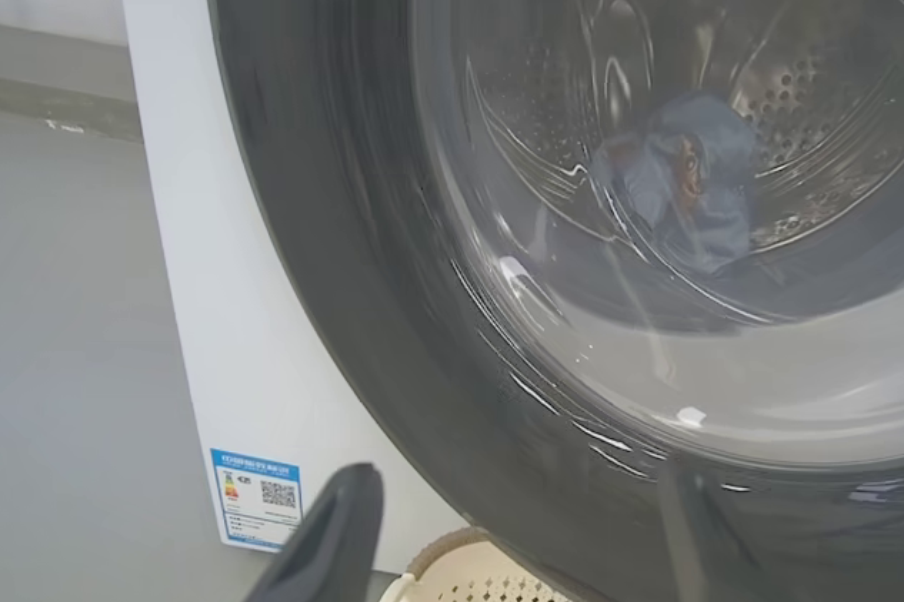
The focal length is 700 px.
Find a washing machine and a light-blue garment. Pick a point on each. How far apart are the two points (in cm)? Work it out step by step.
Washing machine: pixel (774, 248), depth: about 42.1 cm
Light-blue garment: pixel (704, 234), depth: about 42.6 cm
Difference across the image: about 4.3 cm
Depth difference = 42.6 - 42.1 = 0.5 cm
Straight-line distance = sqrt(difference across the image^2 + depth difference^2) = sqrt(4.3^2 + 0.5^2) = 4.3 cm
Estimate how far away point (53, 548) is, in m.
0.55
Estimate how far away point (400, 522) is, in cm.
50.5
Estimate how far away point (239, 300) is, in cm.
41.0
